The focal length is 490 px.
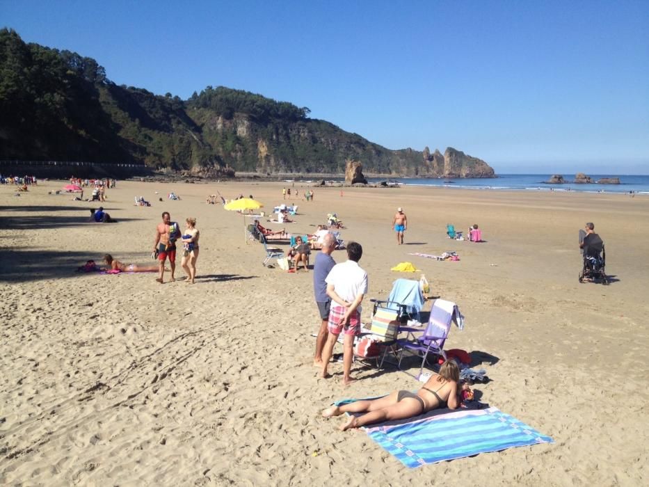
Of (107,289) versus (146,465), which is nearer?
(146,465)

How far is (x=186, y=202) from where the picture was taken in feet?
105

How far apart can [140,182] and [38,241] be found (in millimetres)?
51674

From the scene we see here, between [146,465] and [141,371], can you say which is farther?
[141,371]

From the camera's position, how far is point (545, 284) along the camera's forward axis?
1088 cm

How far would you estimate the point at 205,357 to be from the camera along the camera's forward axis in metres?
6.00

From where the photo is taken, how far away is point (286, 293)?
9375mm

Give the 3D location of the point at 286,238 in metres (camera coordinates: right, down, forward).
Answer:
(-1.30, -0.18, 16.84)

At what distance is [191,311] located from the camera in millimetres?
7957

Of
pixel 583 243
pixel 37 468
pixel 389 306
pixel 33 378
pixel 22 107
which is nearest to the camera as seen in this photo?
pixel 37 468

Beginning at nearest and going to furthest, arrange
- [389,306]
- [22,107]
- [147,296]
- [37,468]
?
[37,468] → [389,306] → [147,296] → [22,107]

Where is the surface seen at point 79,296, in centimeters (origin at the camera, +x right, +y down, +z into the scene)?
(-426, 93, 850)

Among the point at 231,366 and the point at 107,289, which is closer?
the point at 231,366

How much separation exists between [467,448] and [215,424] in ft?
7.29

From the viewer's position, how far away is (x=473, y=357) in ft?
20.8

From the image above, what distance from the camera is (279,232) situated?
1659 centimetres

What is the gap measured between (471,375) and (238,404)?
2.59 metres

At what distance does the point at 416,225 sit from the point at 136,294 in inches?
647

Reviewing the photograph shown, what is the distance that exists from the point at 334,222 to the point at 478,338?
45.8ft

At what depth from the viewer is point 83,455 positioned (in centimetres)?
388

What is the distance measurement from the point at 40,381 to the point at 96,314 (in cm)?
242

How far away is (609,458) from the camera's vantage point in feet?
13.5

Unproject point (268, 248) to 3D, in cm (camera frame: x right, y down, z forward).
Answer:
(-164, 13, 1420)
